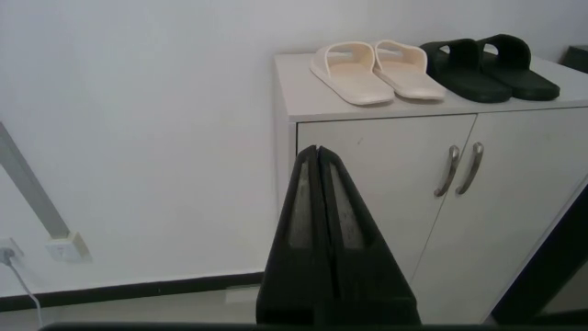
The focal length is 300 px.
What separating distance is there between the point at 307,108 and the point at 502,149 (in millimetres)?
333

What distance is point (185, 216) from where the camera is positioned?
85.5cm

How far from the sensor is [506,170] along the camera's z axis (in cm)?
50.2

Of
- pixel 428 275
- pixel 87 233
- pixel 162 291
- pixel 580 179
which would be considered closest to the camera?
pixel 580 179

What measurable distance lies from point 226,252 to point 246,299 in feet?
0.65

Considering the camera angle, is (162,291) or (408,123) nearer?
(408,123)

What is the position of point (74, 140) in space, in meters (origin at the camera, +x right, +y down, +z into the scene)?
(-0.501, -0.066, 0.681)

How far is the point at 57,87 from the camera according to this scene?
0.61 metres

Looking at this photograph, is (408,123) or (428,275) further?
(428,275)

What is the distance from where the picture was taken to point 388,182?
476 millimetres

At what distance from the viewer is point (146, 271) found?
96.6 cm

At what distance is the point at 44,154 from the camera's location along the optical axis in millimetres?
691

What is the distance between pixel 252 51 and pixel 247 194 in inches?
15.10

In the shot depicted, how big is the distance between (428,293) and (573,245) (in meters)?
0.31

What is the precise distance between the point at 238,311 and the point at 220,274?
0.14m

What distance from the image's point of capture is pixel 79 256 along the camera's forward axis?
0.85 metres

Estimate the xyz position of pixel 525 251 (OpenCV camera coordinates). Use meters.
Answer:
(0.524, 0.185, 0.656)

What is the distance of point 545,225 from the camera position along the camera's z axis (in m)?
0.61

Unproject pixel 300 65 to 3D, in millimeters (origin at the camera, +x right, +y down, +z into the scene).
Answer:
(17, -194, 560)

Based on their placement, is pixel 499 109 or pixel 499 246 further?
pixel 499 246

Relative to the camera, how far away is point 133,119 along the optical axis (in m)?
0.67

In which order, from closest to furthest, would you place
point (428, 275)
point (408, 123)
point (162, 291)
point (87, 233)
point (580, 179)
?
1. point (408, 123)
2. point (580, 179)
3. point (428, 275)
4. point (87, 233)
5. point (162, 291)

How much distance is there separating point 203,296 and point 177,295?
0.290 feet
